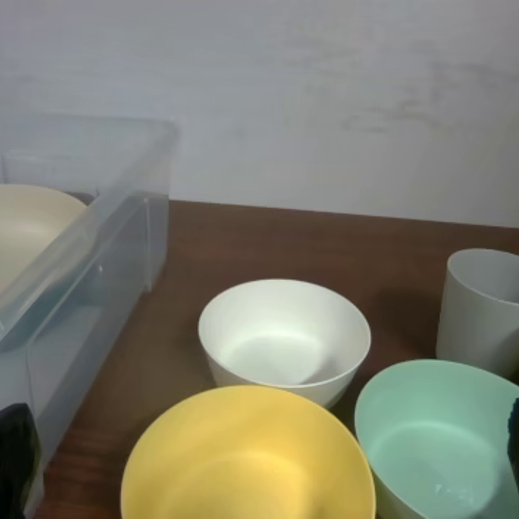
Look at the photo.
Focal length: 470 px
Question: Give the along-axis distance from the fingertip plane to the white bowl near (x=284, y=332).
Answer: 24.9 centimetres in the pointing direction.

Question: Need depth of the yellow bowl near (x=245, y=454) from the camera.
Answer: That's 27.9 centimetres.

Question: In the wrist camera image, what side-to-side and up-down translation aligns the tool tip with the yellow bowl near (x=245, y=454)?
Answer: 1.1 centimetres to the left and 15.2 centimetres down in the gripper's own frame.

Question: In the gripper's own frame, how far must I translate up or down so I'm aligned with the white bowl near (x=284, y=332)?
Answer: The gripper's vertical error to the white bowl near (x=284, y=332), expressed in its own frame, is 14.2 centimetres down.

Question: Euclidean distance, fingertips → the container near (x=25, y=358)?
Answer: Estimated at 16.4 centimetres.

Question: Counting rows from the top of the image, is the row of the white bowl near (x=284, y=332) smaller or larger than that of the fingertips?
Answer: The row number is smaller for the white bowl near (x=284, y=332).

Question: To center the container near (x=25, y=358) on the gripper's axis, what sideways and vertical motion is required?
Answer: The in-plane displacement from the gripper axis to the container near (x=25, y=358) amounts to 11.1 centimetres to the left and 6.1 centimetres down.

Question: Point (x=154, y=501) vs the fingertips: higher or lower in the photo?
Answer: Point (x=154, y=501) is lower in the photo.

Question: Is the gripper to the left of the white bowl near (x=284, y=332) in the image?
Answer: yes

